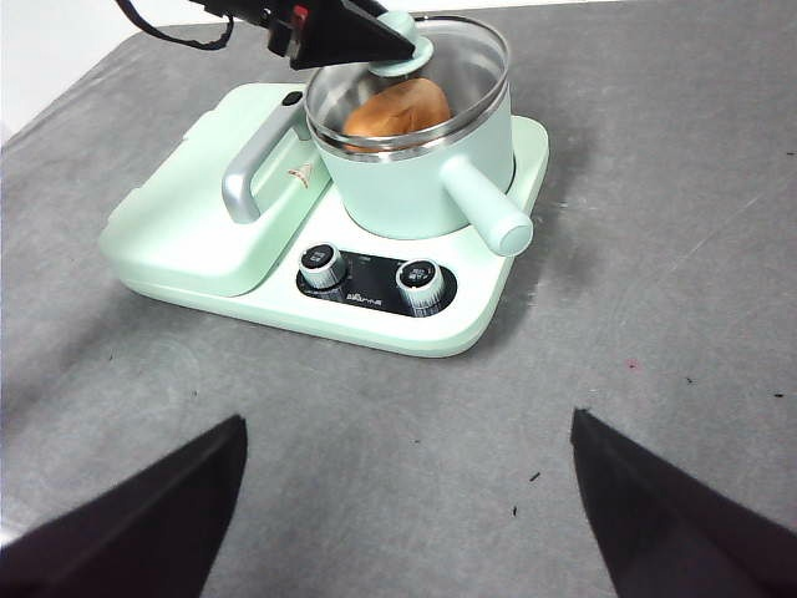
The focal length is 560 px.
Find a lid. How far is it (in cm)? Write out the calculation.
Pixel: (468, 62)
Edge pixels: (318, 136), (504, 42)
Span in pixels = √((504 - 318)² + (136 - 42)²) = 208 px
Actual span ≈ 15.4 cm
Depth = focal length · actual span / span in pixels = 560 · 15.4 / 208 = 41.5 cm
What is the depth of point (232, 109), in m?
0.58
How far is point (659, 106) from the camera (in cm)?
56.4
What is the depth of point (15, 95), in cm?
134.3
